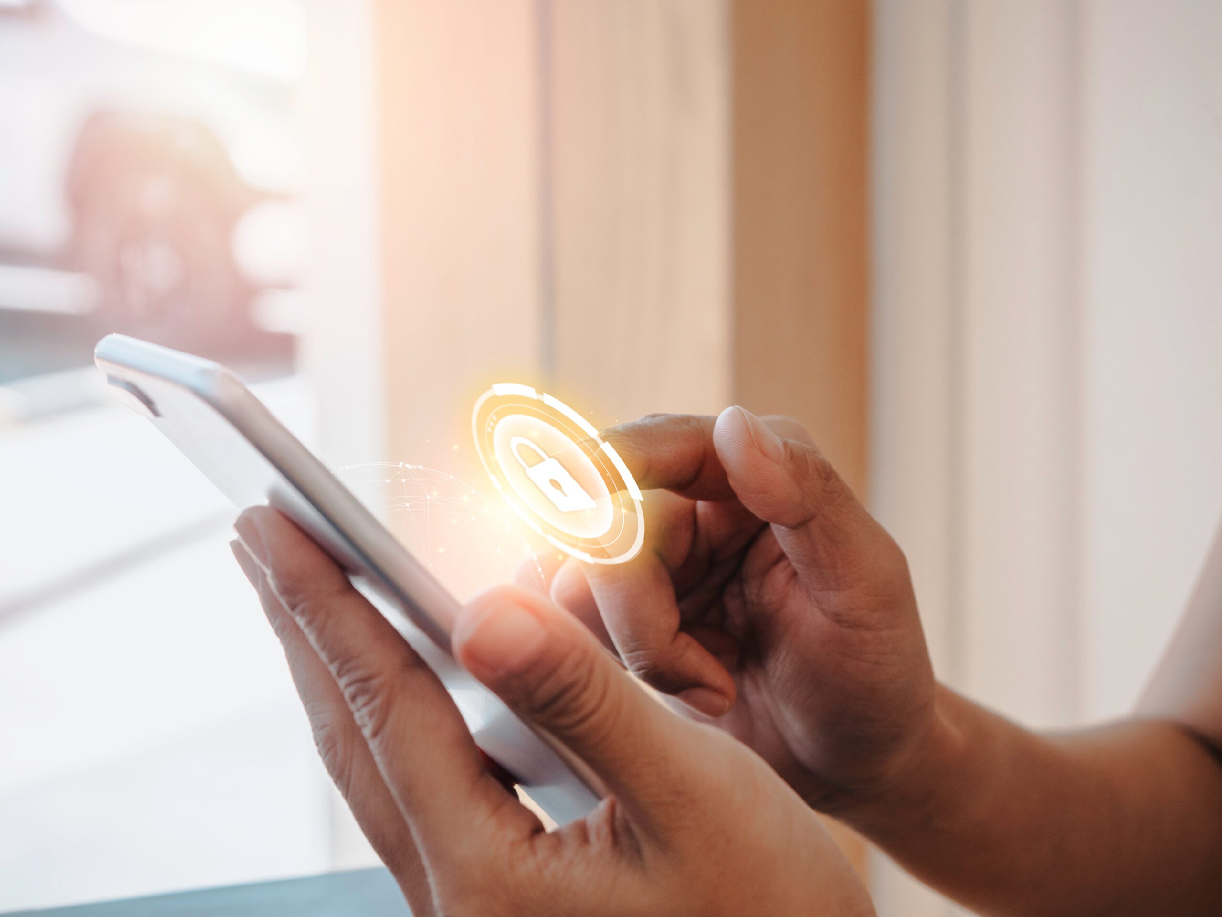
A ruler laid along the white smartphone at (x=343, y=536) would read about 14.5 centimetres.
